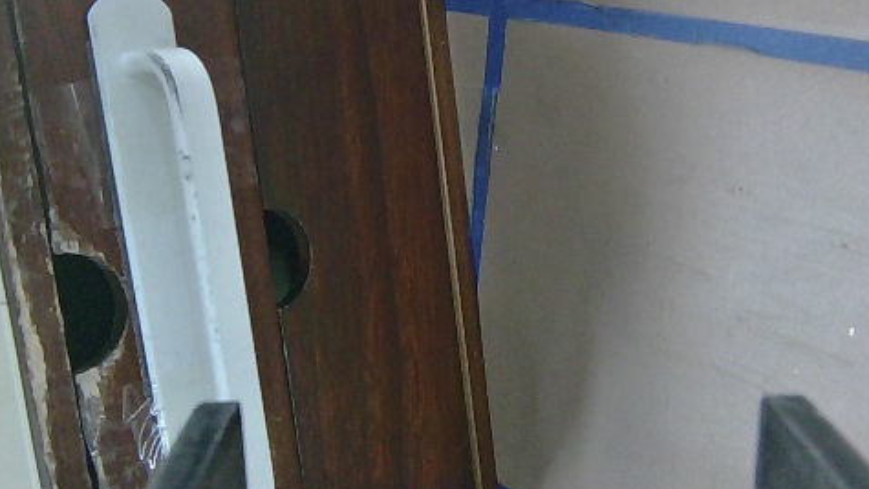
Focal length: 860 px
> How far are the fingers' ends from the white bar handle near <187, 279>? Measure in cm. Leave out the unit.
15.3
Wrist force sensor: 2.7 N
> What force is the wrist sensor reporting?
2.7 N
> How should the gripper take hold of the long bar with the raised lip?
Close the fingers gently on either side of the raised lip and pull steadily without twisting.
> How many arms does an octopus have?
Eight arms
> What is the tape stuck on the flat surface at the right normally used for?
Tape like that is normally used to mark out areas or mask off surfaces.
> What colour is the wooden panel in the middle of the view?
The wooden panel is dark reddish brown.
